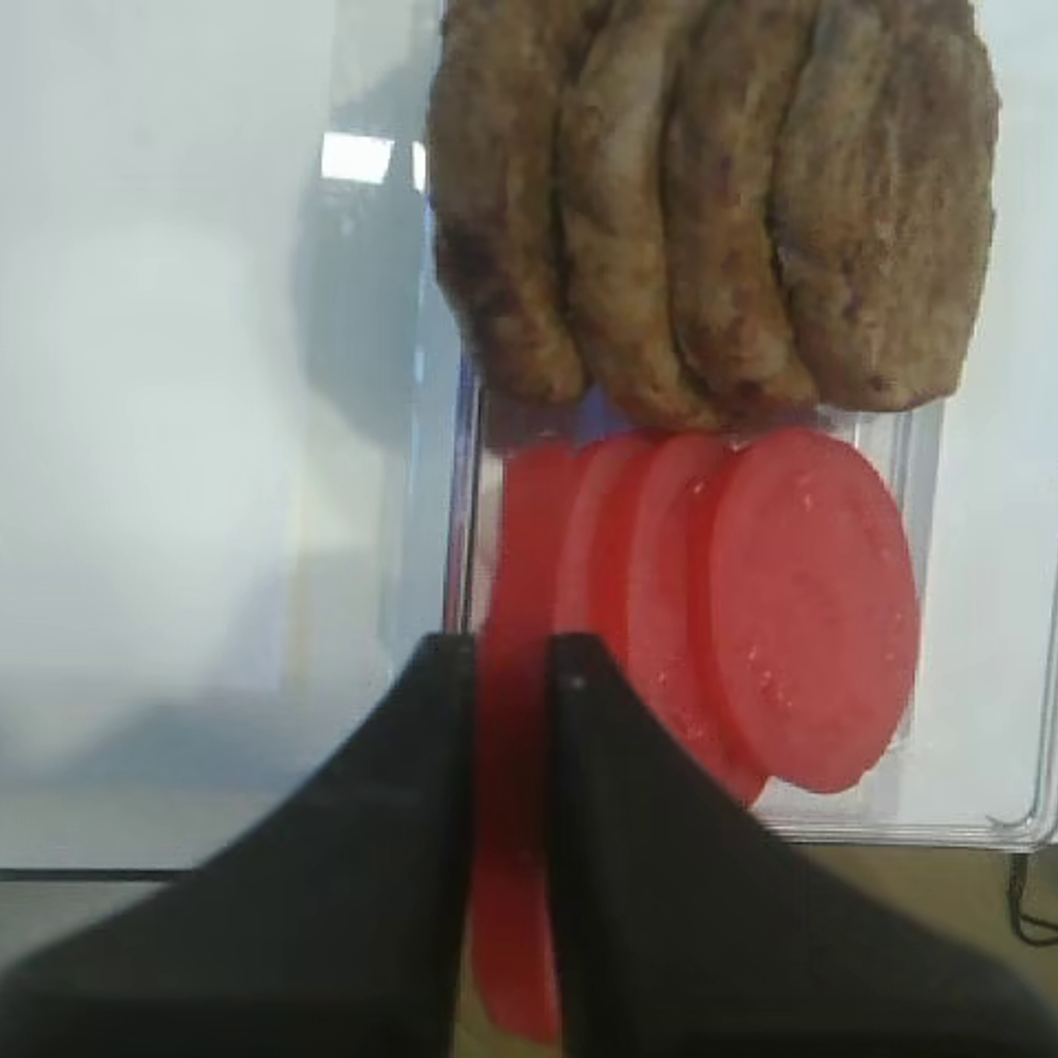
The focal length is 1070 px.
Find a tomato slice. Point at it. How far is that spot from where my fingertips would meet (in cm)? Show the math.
Where the fingertips would meet: at (511, 716), depth ≈ 12.2 cm
Tomato slice: at (805, 611), depth ≈ 23.5 cm
Ahead = object depth - fingertip depth = 23.5 - 12.2 = 11.3 cm
Right of the fingertips ≈ 6.4 cm
Down from the fingertips ≈ 0.0 cm
Total distance = sqrt(ahead^2 + right^2 + down^2) = sqrt(11.3^2 + 6.4^2 + 0.0^2) = 13.0 cm
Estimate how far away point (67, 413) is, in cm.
23.5
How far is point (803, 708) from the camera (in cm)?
23.2
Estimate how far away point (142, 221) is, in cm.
23.4
